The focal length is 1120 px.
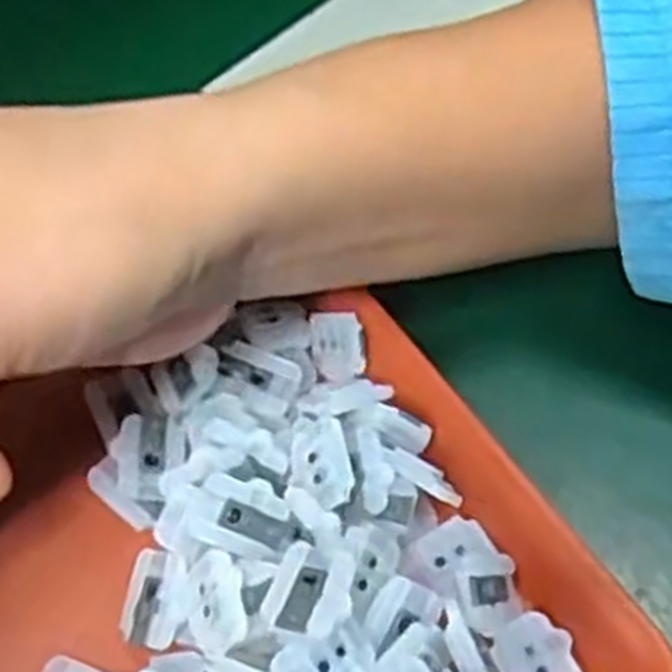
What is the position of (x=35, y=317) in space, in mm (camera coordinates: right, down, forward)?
(-53, -3, 197)

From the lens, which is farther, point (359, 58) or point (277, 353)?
point (277, 353)

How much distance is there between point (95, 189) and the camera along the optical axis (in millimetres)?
207

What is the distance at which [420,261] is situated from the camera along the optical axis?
26.2cm

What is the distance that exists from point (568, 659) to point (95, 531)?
0.380 ft

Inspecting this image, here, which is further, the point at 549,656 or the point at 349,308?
the point at 349,308

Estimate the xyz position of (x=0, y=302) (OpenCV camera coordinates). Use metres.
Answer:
(-0.058, -0.006, 0.194)

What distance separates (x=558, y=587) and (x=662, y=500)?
0.141ft

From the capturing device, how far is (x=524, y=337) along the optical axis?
29.7 cm

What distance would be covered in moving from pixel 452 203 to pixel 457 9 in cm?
16.0

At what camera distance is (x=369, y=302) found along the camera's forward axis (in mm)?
279

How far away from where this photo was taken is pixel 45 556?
0.884ft

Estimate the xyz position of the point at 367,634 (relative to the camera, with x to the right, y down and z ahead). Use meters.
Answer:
(0.007, 0.064, 0.240)

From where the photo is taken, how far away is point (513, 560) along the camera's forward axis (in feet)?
0.841

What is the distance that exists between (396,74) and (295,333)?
75 millimetres

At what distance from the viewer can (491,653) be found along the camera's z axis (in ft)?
0.808

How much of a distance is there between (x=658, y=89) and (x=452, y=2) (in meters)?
0.151

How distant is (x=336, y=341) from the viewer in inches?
10.99

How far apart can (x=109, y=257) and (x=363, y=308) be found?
91mm

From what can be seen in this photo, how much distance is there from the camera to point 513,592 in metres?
0.257

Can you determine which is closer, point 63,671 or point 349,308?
point 63,671
